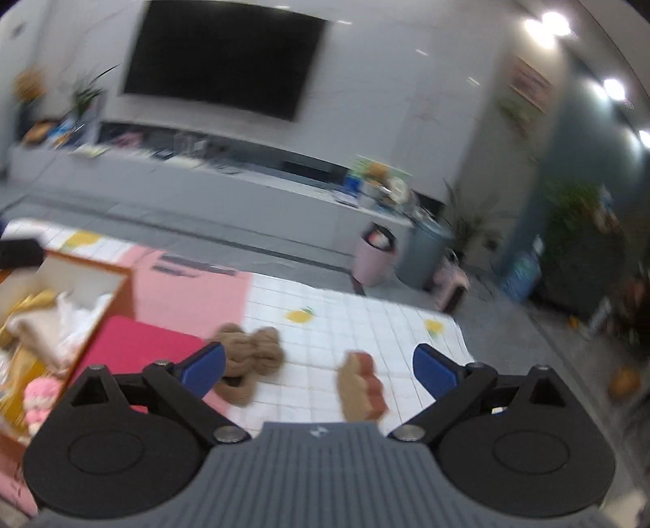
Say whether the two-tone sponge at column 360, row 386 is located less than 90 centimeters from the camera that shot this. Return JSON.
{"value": true}

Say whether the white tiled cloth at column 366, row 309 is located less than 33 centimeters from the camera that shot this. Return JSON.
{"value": false}

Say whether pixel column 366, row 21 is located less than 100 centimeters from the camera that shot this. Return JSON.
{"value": false}

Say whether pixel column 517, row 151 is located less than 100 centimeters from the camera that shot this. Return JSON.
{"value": false}

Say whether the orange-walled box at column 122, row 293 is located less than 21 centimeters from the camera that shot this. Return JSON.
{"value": false}

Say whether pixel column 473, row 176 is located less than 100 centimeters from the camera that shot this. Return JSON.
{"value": false}

